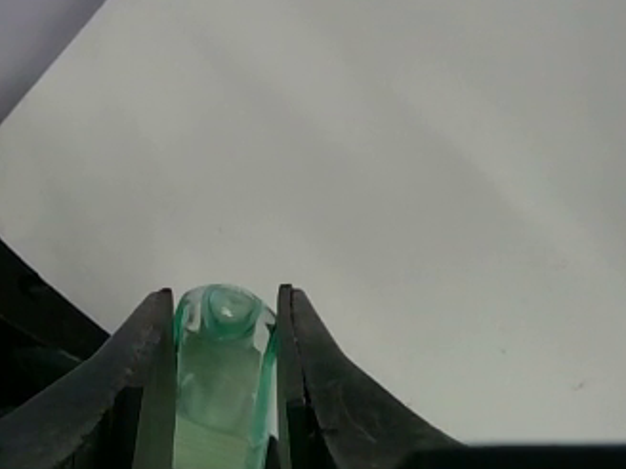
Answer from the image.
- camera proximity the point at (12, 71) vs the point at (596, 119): The point at (596, 119).
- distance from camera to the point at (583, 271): 356 mm.
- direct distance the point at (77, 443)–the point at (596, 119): 347 mm.
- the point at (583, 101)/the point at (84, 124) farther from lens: The point at (84, 124).
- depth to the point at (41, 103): 605 mm.
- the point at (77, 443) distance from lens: 75 mm.
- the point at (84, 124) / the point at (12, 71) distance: 139 mm.
